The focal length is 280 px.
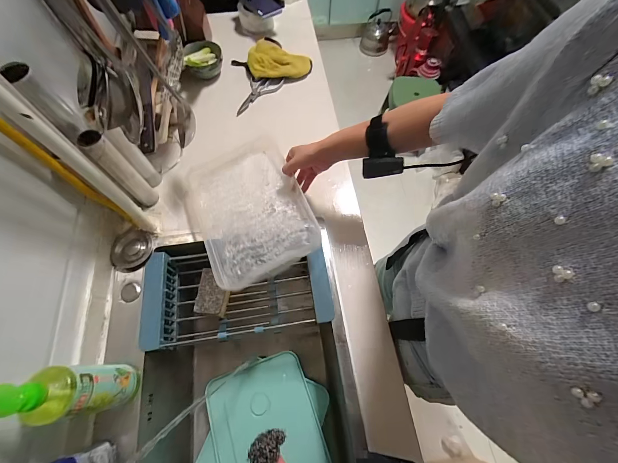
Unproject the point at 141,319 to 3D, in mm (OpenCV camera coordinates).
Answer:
(-328, 174, 547)

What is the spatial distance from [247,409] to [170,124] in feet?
2.37

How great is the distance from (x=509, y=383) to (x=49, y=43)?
0.86 m

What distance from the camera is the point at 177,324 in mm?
612

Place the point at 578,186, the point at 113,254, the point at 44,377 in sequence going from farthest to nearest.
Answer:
the point at 113,254, the point at 44,377, the point at 578,186

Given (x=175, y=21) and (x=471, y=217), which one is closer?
(x=471, y=217)

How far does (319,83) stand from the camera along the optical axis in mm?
881

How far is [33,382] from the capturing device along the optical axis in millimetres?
346

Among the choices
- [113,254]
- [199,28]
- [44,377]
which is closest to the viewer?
[44,377]

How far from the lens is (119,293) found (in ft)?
1.83

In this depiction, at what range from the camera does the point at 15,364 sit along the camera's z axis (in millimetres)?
364

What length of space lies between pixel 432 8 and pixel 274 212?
6.451ft

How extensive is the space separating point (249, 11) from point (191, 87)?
321mm

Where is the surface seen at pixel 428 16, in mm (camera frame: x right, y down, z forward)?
(736, -1322, 1717)

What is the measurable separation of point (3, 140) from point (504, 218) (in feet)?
2.07

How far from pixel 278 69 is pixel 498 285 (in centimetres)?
81.4

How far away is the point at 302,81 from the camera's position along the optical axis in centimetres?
82.9

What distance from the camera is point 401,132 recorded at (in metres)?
0.47

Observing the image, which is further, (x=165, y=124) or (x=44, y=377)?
(x=165, y=124)

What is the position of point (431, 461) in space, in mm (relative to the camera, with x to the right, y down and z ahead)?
(451, 850, 1029)

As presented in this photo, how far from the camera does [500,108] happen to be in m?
0.28

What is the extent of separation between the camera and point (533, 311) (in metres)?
0.20

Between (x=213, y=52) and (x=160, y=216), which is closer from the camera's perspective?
(x=160, y=216)
